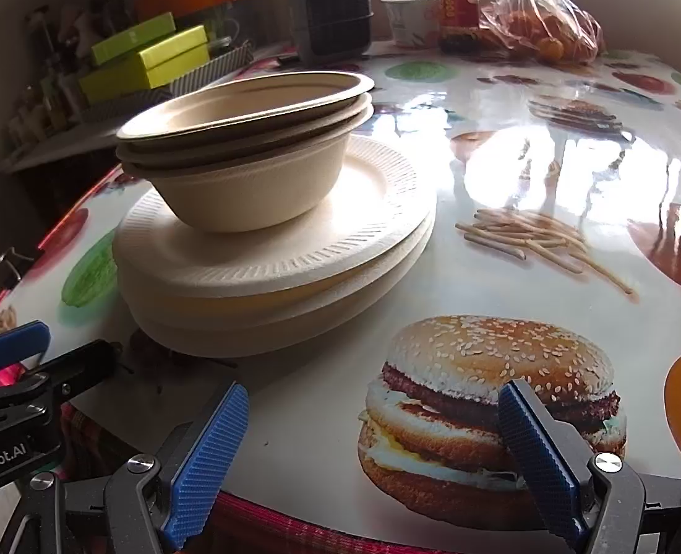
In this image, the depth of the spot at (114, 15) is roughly 67.1 cm.
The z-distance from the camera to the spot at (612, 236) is 16.5 cm.
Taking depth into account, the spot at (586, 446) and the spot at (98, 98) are 85.5 cm apart.
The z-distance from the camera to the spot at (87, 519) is 5.8 cm.
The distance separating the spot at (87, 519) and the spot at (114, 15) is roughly 108.3 cm.
